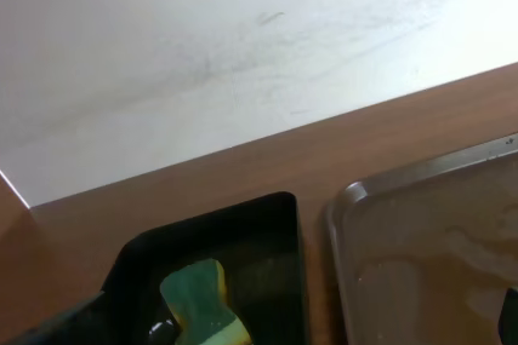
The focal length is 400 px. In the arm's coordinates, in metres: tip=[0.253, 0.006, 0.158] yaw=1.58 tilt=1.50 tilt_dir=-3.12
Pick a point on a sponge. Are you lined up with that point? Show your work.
Sponge: pixel (214, 339)
Where the gripper would land if lowered vertically: below the picture
Offset right in the picture ≈ -0.114 m
Offset up in the picture ≈ 0.118 m
Picture right, in the arm's axes = (cos(yaw), sin(yaw)) = (cos(1.58), sin(1.58)) = (-0.009, 1.000)
Picture up, in the arm's axes = (-sin(yaw), cos(yaw)) = (-1.000, -0.009)
Move = offset right × picture right + offset up × picture up = -0.114 × (-0.009, 1.000) + 0.118 × (-1.000, -0.009) = (-0.117, -0.115) m
New position = tip + move = (0.253, 0.006) + (-0.117, -0.115) = (0.136, -0.109) m
Length of the move = √((-0.117)² + (-0.115)²) = 0.164 m
Lined up (within 0.02 m)? 0.164 ≥ 0.02, so no
